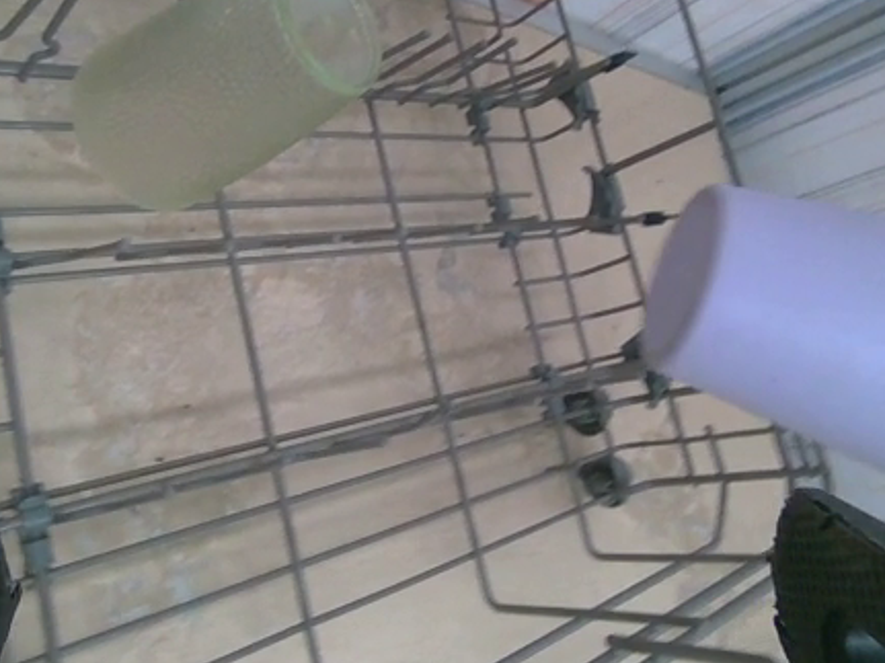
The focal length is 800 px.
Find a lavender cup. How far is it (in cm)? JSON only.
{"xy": [857, 349], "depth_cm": 20.9}
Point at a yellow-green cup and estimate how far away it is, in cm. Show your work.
Location: (222, 81)
Edge pixels: (178, 2), (275, 157)
Apparent span = √((275 - 178)² + (157 - 2)²) = 183 px
Actual span ≈ 7.0 cm
Depth = focal length × actual span / apparent span = 800 × 7.0 / 183 = 30.6 cm
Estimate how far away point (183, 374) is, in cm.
39.3
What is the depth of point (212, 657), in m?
0.362
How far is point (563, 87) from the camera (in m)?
0.526
